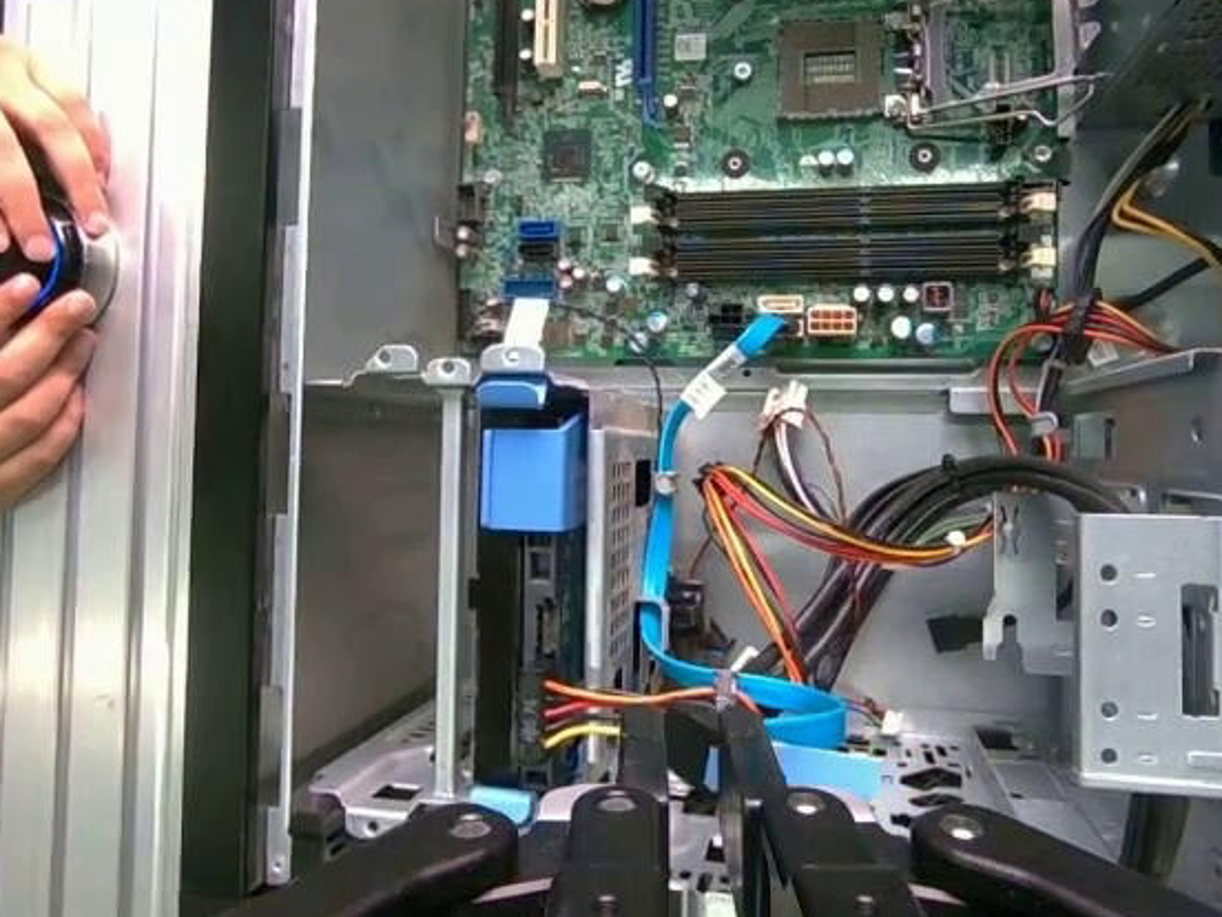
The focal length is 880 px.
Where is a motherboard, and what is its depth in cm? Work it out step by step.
Location: (722, 52)
Edges: (465, 114), (1050, 114)
Apparent size = 1050 - 465 = 585 px
Real size: about 23.8 cm
Distance = focal length * real size / apparent size = 880 * 23.8 / 585 = 35.8 cm
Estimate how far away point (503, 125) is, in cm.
38.1
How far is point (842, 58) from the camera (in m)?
0.353
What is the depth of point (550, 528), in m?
0.224
